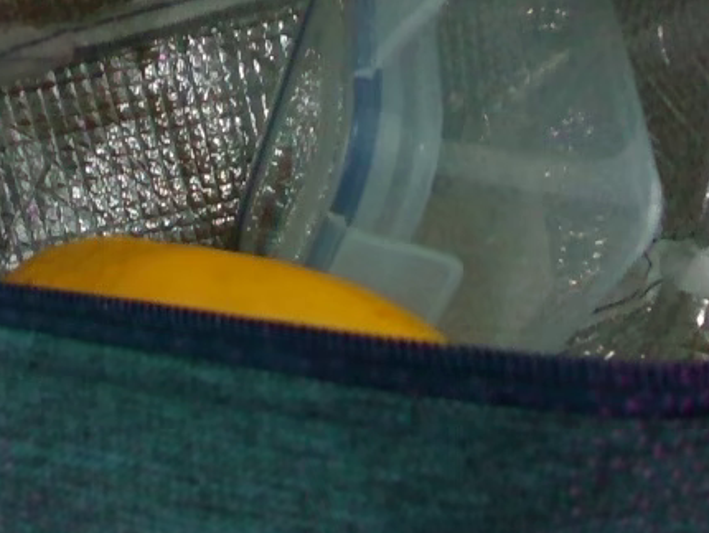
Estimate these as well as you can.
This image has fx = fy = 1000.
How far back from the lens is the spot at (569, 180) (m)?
0.21m

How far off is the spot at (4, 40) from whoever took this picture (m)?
0.28m

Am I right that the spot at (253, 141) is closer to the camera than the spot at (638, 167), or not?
no

